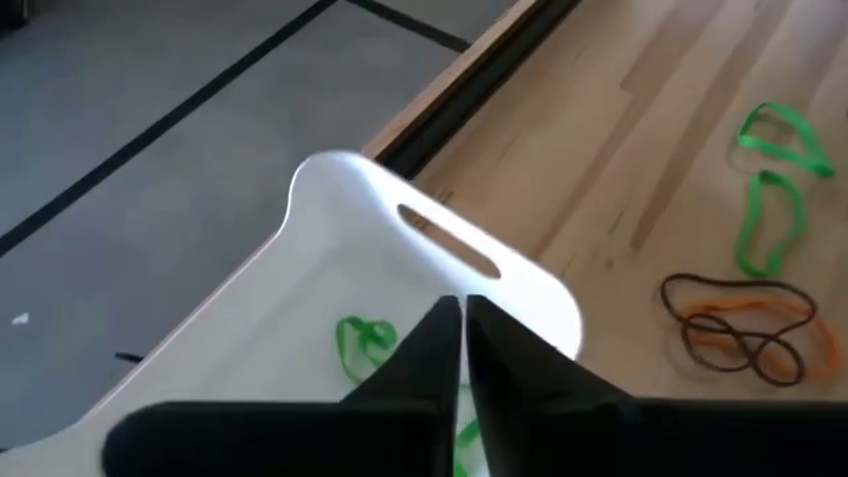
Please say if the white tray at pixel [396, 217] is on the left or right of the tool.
left
